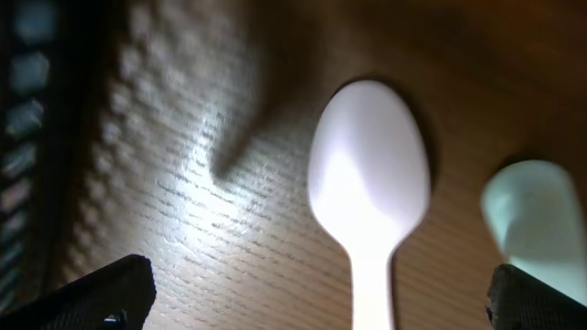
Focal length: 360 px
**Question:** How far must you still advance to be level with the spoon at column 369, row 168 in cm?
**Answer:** approximately 1.9 cm

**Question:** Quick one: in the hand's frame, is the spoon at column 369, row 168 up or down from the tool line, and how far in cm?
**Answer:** 2.6 cm up

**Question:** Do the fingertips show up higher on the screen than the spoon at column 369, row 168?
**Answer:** no

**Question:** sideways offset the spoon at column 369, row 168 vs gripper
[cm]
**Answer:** 1.5 cm to the right

